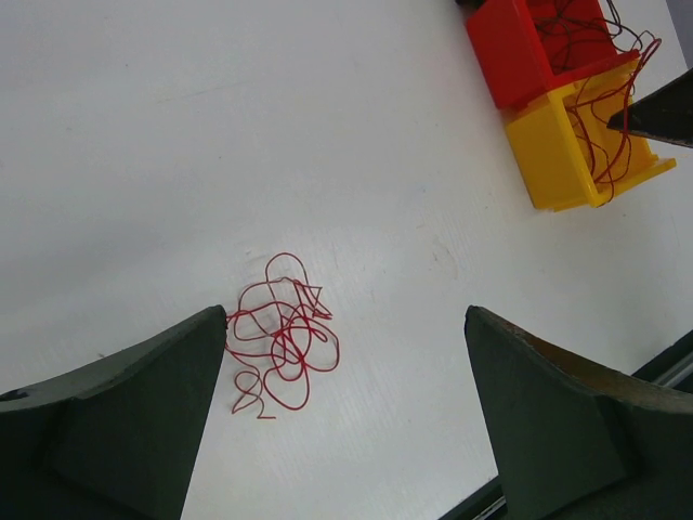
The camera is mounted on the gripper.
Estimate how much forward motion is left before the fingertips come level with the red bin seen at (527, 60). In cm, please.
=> 32.4 centimeters
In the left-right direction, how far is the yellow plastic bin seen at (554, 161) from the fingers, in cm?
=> Right 20.7 centimeters
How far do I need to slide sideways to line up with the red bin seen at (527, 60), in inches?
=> Right 6.7 inches
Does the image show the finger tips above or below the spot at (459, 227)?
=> Below
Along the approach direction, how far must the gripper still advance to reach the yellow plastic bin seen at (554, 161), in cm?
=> 26.7 centimeters
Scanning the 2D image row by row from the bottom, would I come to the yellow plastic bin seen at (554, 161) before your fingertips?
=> No
